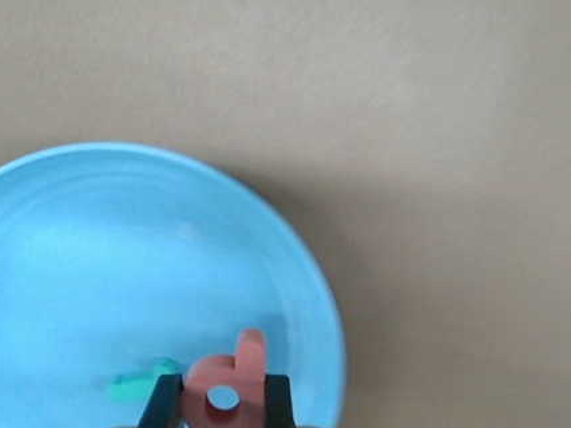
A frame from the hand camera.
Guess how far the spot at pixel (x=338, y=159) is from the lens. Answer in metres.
Approximately 0.24 metres.
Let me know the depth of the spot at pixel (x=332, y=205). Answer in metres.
Approximately 0.24 metres.
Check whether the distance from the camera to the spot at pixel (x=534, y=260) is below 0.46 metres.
Yep.
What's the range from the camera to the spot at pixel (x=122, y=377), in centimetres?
Approximately 24 centimetres.
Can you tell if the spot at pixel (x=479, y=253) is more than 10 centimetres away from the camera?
Yep.
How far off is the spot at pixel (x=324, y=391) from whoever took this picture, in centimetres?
Approximately 23 centimetres.
